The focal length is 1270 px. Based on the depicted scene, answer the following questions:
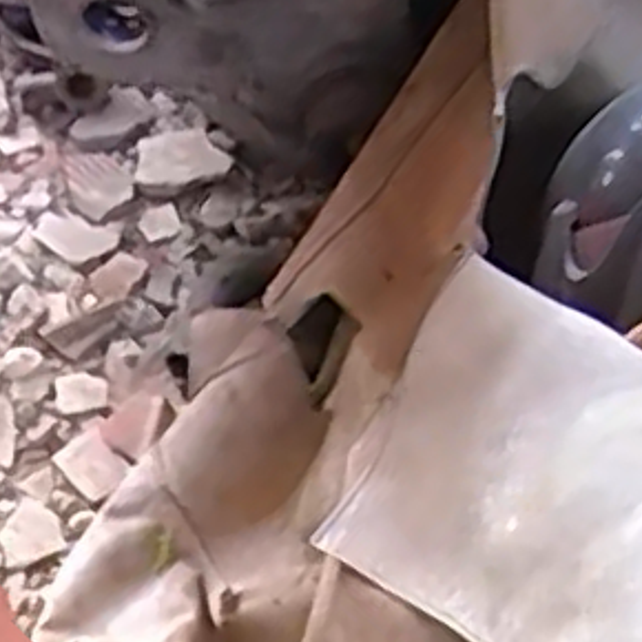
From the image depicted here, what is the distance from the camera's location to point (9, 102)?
1.626 meters

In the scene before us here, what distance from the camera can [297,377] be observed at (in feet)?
4.010

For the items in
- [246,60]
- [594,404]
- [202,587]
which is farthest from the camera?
[246,60]

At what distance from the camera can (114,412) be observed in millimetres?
1318

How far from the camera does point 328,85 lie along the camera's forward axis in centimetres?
133.3

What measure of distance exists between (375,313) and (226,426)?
0.589 ft

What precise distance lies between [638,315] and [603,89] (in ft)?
1.223

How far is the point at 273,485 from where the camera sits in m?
1.191

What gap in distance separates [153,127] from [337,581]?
2.703 ft

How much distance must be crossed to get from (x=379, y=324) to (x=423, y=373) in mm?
180

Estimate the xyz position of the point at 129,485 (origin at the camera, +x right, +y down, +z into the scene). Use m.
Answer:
(-0.182, 0.157, 1.202)

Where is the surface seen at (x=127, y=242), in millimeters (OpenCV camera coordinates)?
(-225, -90, 1494)

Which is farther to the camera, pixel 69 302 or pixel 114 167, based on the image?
pixel 114 167

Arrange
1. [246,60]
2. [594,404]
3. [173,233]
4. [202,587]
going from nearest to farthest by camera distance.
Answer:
1. [594,404]
2. [202,587]
3. [246,60]
4. [173,233]

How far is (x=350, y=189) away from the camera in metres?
1.250

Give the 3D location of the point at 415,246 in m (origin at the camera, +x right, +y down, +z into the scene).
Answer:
(0.084, -0.065, 1.138)

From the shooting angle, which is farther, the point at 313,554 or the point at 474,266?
the point at 313,554

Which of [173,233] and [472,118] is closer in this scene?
[472,118]

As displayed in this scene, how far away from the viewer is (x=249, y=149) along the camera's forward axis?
1.579 m

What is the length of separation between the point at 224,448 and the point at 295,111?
38.6 centimetres

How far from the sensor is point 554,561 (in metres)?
0.698

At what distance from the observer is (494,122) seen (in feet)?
3.352

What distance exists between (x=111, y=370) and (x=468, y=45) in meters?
0.532
